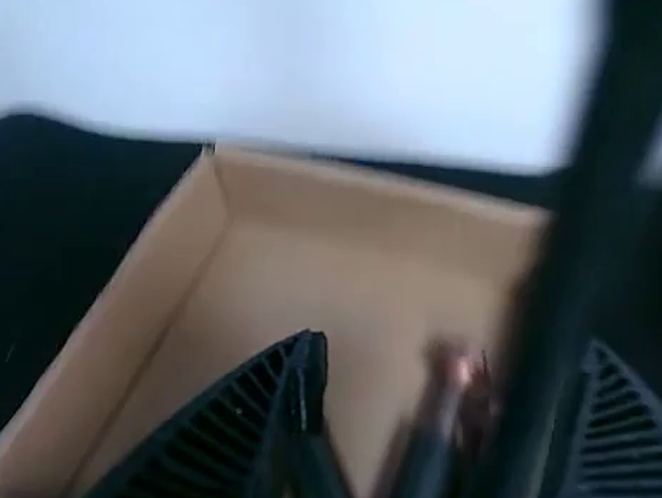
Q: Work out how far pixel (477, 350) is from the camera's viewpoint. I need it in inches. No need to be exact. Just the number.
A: 10
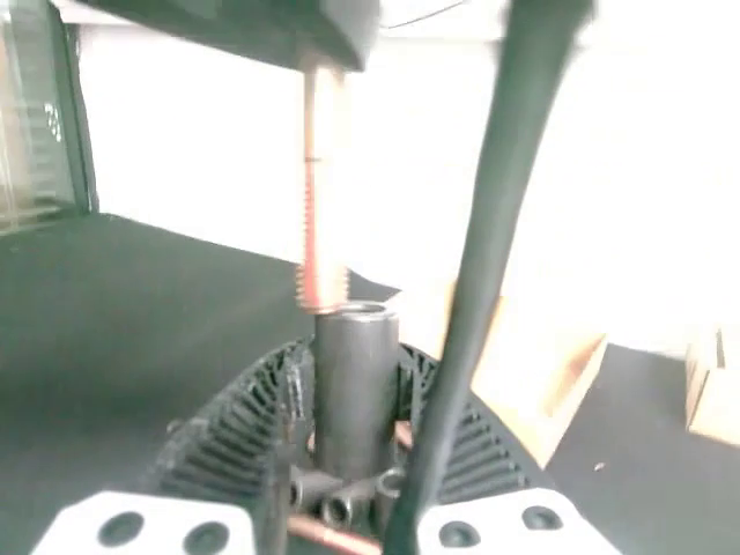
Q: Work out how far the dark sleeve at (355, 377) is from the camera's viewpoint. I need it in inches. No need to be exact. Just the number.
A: 4
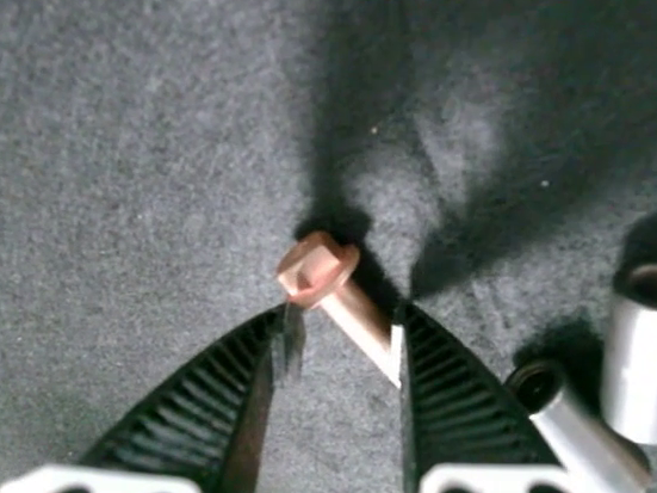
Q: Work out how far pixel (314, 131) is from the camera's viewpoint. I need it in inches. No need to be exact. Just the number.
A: 4
